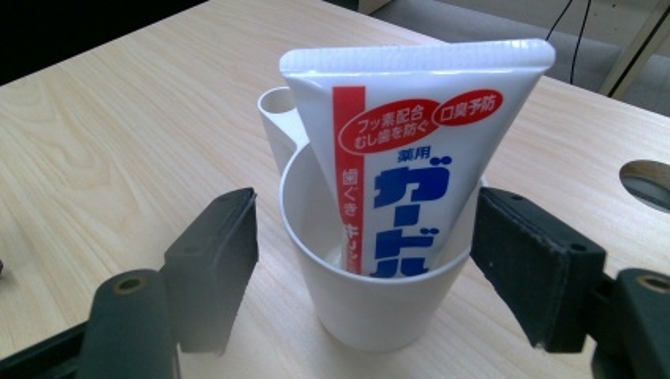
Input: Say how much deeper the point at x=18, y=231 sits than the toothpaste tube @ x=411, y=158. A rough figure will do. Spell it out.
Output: Fourteen centimetres
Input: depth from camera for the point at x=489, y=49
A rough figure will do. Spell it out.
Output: Nine centimetres
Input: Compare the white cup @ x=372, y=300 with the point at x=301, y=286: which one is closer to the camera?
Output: The white cup @ x=372, y=300
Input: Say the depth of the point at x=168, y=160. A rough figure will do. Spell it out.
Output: Twenty-nine centimetres
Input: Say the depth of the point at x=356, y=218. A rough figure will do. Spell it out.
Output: Twelve centimetres
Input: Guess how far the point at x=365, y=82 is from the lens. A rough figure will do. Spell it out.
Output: Nine centimetres
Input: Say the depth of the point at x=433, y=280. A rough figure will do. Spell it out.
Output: Eleven centimetres
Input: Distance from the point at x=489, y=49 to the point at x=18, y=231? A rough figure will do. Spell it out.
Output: Thirty-two centimetres
